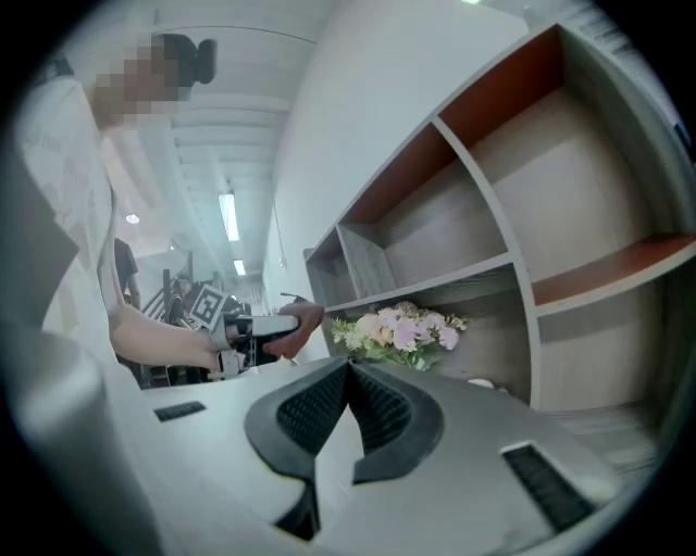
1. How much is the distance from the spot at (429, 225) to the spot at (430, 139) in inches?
That's roughly 7.2 inches.
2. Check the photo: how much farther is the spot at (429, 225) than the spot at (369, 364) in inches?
The spot at (429, 225) sits 9.7 inches further back.
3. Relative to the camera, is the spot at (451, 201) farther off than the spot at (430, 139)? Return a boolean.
true
